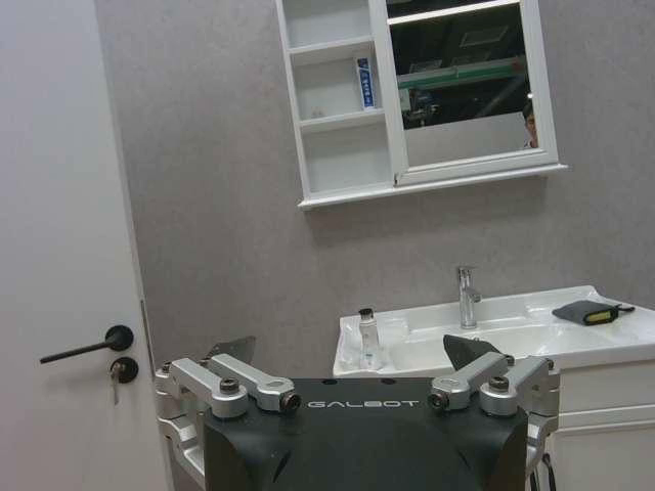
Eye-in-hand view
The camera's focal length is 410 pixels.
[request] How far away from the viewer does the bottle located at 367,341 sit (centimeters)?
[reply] ~95.7 cm
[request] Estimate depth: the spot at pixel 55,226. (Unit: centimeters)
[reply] ~81.8 cm
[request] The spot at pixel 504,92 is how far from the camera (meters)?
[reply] ~1.192 m
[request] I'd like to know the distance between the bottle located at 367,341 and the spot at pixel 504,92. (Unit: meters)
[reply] ~0.842 m
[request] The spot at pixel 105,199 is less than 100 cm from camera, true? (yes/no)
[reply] yes
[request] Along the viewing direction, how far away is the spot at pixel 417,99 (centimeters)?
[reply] ~120.9 cm
